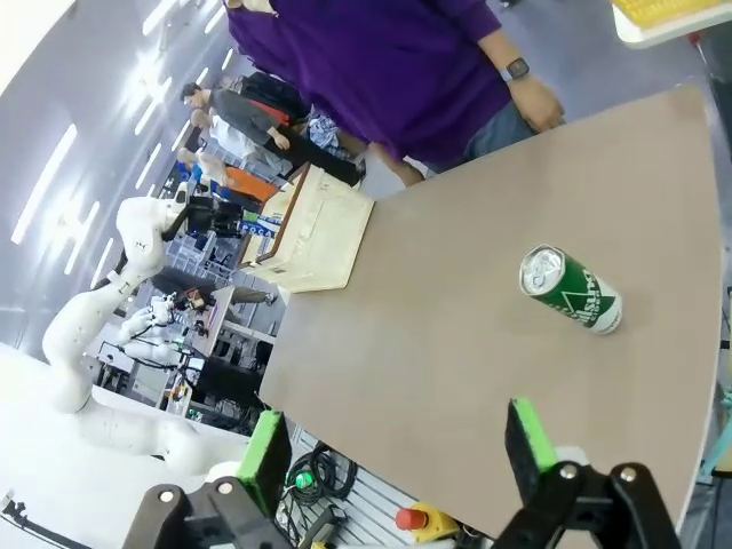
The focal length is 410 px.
Question: Depth-wise, the green can @ <571, 292> or the spot at <437, 111>: which comes first?
Answer: green can @ <571, 292>

Question: Please report the distance between the lens and the spot at <58, 261>. I need it in feet. No need to be exact. Leave out the unit.
Answer: 13

Question: What is the depth value of the spot at <400, 132>? I need it in feet. No need to be exact. Leave out the unit.
Answer: 3

Question: depth check: the spot at <643, 63> beyond the spot at <105, 153>? Return a boolean.
Answer: False

Question: Of the spot at <371, 182> and the spot at <223, 184>, which lies nearer to the camera?
Answer: spot at <371, 182>

